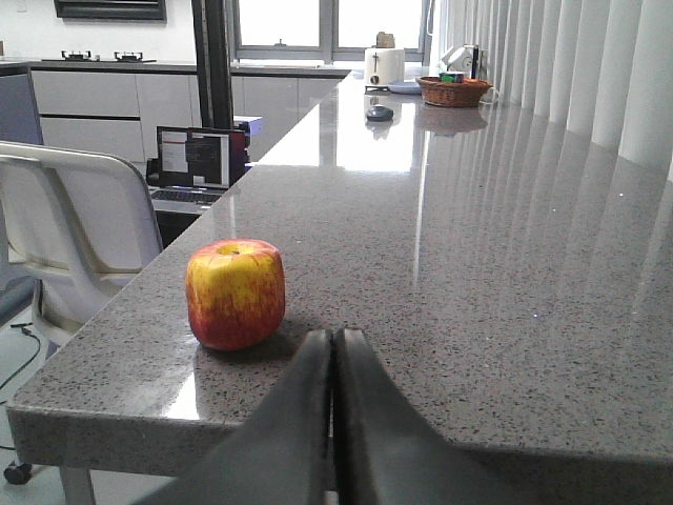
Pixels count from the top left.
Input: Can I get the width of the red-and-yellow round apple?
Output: 6.1 centimeters
